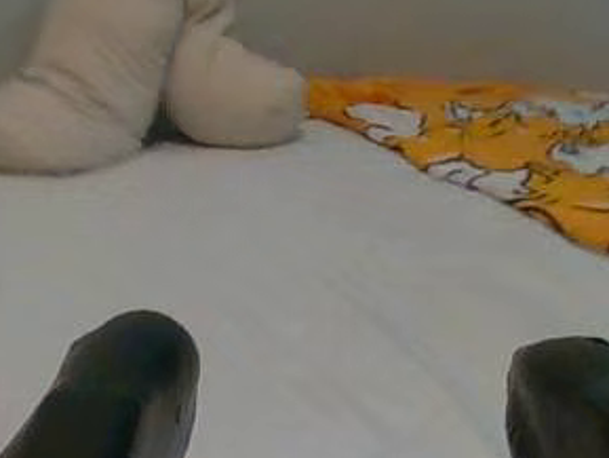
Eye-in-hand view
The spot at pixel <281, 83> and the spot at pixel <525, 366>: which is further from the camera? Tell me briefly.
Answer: The farther one is the spot at pixel <281, 83>.
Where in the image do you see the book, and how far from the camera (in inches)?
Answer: I can't find the book in this picture.
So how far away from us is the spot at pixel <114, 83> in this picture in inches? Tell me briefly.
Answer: The camera is 42.2 in from the spot at pixel <114, 83>.
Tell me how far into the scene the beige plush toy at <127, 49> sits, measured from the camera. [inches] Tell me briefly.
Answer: It's about 42.4 in away.
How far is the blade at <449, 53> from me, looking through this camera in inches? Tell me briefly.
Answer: I can't tell, because I don't see any blade.
